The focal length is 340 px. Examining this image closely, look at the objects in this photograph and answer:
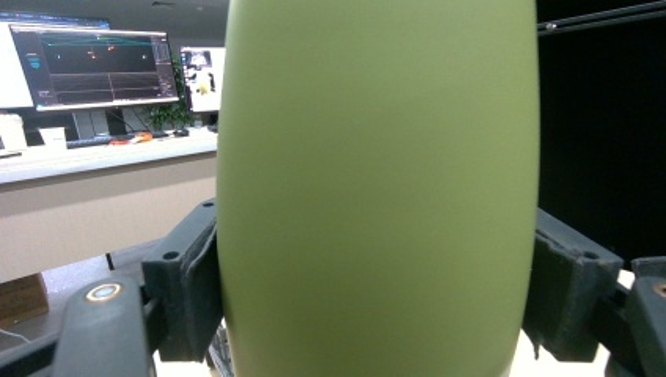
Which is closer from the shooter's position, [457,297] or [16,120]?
[457,297]

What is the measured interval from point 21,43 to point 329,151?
191.2 cm

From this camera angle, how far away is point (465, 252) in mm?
58

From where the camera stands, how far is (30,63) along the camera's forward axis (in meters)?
1.400

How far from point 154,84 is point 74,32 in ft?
1.173

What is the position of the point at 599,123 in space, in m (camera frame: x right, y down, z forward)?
(0.755, -0.185, 0.957)

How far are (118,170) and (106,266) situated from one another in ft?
3.168

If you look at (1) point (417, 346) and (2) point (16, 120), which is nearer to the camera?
(1) point (417, 346)

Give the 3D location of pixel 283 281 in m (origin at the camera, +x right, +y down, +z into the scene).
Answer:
(-0.009, 0.017, 0.062)

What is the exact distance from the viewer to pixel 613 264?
66mm

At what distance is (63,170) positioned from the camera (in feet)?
3.964

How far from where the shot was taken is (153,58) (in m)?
1.658

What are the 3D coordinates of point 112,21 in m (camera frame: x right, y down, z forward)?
(-1.987, -1.509, 3.044)

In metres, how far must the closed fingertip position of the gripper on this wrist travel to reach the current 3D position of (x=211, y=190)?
1.590

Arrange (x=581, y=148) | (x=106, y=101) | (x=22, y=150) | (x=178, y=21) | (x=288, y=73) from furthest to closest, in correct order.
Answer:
(x=178, y=21)
(x=106, y=101)
(x=22, y=150)
(x=581, y=148)
(x=288, y=73)

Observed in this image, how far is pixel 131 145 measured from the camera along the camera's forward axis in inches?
55.82

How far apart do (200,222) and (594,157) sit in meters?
1.203

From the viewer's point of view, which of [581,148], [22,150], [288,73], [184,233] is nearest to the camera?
[288,73]

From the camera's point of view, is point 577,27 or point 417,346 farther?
point 577,27

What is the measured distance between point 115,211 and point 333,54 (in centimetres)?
158.8

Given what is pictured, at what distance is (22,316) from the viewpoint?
1.510 m

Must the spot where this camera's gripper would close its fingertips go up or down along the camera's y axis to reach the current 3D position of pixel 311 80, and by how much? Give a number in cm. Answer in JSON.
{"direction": "up", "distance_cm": 2.4}

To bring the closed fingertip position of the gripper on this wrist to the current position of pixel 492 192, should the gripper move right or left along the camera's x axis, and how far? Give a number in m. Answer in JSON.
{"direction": "right", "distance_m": 0.017}

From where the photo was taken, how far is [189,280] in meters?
0.069

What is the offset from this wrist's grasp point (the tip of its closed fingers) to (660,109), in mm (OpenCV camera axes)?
(788, -201, 711)

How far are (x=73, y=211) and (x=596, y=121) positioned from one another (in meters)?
1.787

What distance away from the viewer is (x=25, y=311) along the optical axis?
4.977 ft
